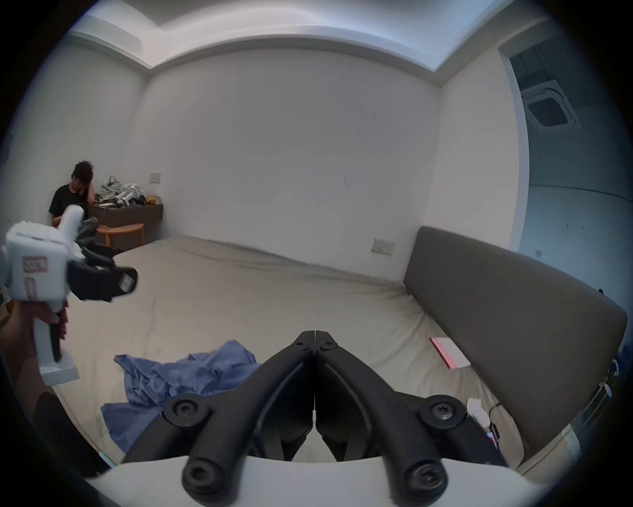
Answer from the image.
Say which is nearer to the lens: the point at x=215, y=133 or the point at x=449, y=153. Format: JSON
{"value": "point at x=449, y=153"}
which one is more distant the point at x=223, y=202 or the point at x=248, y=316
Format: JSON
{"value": "point at x=223, y=202"}
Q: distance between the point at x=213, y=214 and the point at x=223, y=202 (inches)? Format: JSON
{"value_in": 5.4}
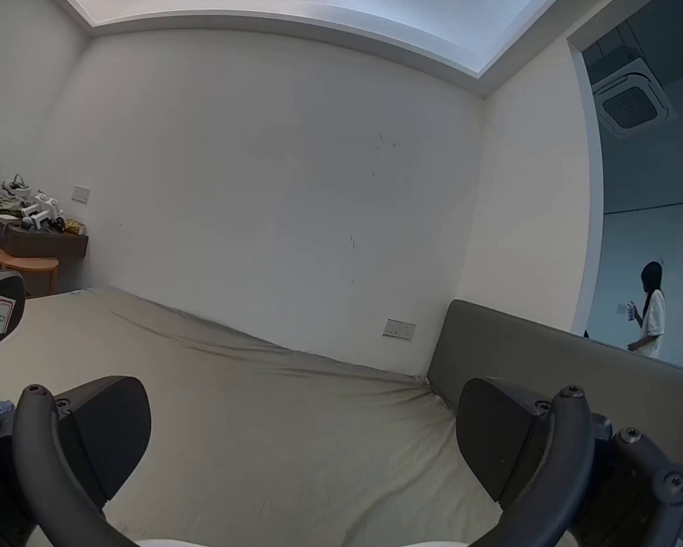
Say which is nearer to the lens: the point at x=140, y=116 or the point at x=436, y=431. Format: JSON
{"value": "point at x=436, y=431"}
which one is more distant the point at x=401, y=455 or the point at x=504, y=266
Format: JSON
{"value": "point at x=504, y=266"}
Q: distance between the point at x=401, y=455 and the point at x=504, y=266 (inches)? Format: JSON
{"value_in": 36.8}
